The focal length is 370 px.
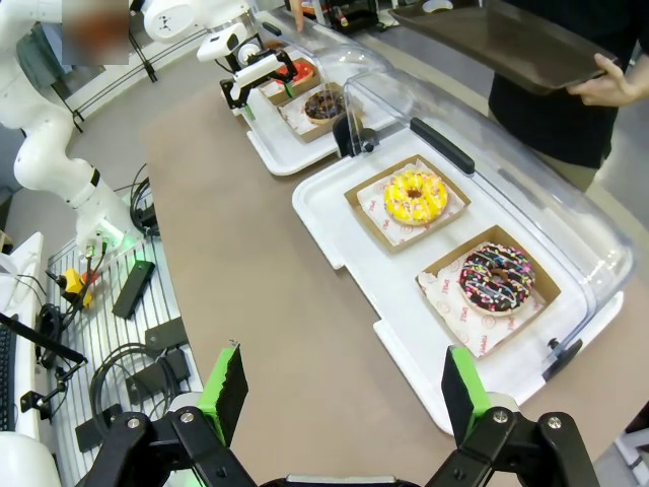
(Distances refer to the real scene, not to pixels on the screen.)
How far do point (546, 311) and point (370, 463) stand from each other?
11.13 inches

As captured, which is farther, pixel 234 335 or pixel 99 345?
pixel 99 345

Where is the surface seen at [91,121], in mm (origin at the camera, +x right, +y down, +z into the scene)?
(-2435, -1332, 3050)

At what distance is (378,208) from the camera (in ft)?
1.829

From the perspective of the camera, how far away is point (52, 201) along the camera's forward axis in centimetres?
242.2

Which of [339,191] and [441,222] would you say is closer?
[441,222]

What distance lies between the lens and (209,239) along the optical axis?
2.020 ft

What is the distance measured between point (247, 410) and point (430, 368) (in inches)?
9.33

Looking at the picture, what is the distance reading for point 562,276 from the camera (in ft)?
1.395

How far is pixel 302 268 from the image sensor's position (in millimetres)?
538

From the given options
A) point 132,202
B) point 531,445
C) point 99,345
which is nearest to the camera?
point 531,445

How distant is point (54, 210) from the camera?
231.8cm

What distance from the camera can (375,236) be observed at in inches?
20.92

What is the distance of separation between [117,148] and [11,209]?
156.5 centimetres

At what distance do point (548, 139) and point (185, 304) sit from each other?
700mm

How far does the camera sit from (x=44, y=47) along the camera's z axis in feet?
7.597

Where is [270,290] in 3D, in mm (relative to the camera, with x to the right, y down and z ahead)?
(-87, 57, 530)

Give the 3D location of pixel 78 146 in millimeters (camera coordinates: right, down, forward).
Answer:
(-2368, -989, 2806)

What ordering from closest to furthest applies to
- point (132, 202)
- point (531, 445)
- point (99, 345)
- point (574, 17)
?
1. point (531, 445)
2. point (574, 17)
3. point (99, 345)
4. point (132, 202)

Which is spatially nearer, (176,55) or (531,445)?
(531,445)

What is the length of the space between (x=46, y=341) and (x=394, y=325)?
0.622 m

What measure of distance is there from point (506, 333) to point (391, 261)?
0.603 feet

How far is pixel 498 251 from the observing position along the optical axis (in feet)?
1.419
